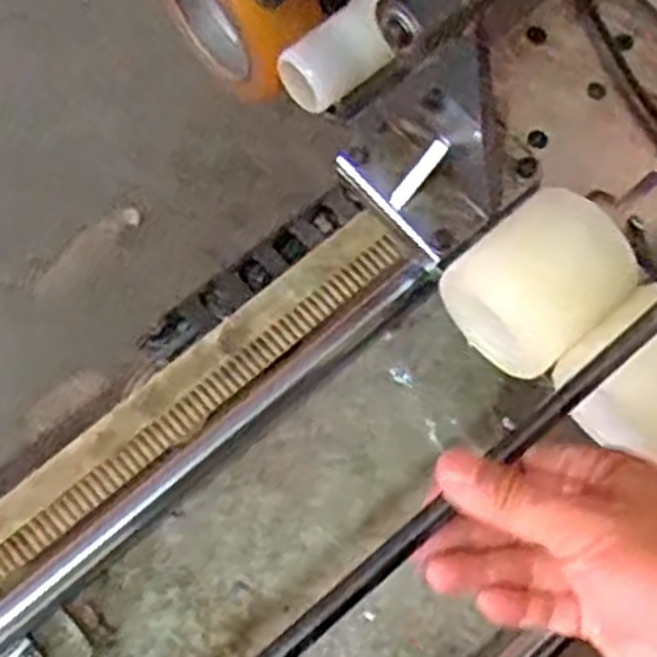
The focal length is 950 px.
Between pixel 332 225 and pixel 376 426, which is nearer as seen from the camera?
pixel 376 426

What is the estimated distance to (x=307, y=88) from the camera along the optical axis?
0.475 metres

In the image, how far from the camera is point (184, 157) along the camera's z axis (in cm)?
153.1

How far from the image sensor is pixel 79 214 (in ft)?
5.171

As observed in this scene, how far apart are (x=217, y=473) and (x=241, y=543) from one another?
0.170 feet

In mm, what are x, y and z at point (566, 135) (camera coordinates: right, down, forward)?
(168, -136, 676)

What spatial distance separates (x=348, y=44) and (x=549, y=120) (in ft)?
0.807

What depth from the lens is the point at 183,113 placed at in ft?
4.911

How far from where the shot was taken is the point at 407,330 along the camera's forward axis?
0.710 m

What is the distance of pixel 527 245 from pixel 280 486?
0.295m

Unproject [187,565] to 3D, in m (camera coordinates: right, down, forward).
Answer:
(-0.098, 0.164, 0.658)

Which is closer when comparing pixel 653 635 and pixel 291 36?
pixel 653 635

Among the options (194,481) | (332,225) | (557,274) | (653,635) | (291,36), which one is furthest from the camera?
(332,225)

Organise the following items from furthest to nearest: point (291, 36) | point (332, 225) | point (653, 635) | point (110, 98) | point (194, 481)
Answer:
point (110, 98)
point (332, 225)
point (194, 481)
point (291, 36)
point (653, 635)

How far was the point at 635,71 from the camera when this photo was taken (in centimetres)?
69.7

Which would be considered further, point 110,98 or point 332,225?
point 110,98

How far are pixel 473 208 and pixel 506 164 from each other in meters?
0.039

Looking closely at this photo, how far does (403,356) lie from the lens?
71.2cm

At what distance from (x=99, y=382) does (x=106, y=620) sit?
0.776 metres

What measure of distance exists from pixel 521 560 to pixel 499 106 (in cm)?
36.5

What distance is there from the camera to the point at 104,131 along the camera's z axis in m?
1.530

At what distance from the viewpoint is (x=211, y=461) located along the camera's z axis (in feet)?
2.247

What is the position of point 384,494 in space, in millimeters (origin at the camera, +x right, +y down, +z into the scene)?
(39, 118, 675)
